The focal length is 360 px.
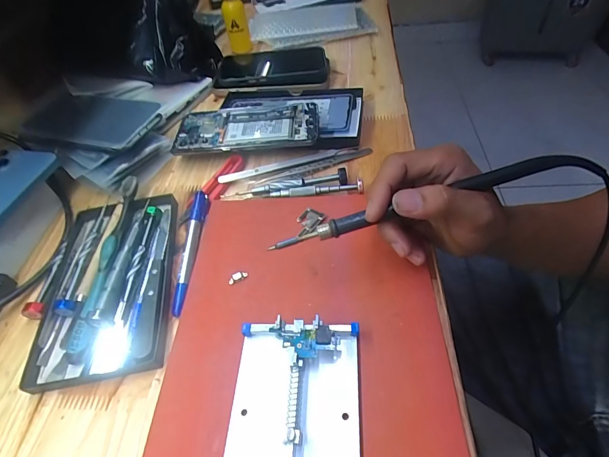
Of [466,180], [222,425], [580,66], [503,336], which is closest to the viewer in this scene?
[222,425]

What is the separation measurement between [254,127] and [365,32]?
0.26 m

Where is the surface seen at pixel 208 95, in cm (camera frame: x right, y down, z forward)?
(-12.8, -17.7, 48.3)

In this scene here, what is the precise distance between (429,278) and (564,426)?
0.26m

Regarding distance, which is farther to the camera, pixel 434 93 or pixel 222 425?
pixel 434 93

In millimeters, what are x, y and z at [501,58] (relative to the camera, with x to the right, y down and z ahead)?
(760, -656, 1398)

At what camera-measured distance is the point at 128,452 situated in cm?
23.3

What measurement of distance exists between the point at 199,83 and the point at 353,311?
0.38 m

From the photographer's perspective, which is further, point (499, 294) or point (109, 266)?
point (499, 294)

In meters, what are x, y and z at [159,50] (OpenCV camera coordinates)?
(-0.184, -0.226, 0.460)

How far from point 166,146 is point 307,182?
0.545 ft

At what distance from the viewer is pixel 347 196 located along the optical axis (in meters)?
0.35

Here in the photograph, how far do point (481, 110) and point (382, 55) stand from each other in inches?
48.29

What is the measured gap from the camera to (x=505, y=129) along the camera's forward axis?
5.050 ft

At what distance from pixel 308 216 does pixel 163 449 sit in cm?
20.6

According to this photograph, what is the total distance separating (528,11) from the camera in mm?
1240

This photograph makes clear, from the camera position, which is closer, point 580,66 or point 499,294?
point 499,294

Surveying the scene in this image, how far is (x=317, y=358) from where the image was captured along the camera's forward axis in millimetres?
238

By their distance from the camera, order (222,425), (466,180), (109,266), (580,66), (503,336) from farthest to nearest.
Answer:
(580,66) → (503,336) → (109,266) → (466,180) → (222,425)

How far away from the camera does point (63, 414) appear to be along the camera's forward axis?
253 millimetres

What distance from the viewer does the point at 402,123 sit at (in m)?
0.42

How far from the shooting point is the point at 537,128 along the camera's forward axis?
1517mm

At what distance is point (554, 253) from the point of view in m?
0.32
